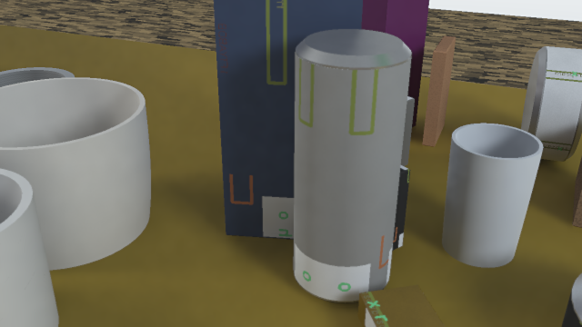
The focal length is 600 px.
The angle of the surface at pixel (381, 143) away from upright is 0 deg.
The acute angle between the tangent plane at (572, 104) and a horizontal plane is 68 deg.
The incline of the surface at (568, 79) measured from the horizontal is 45 deg.
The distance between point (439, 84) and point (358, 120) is 22 cm.
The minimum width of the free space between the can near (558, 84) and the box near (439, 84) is 6 cm.
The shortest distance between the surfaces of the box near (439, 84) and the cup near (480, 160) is 12 cm.
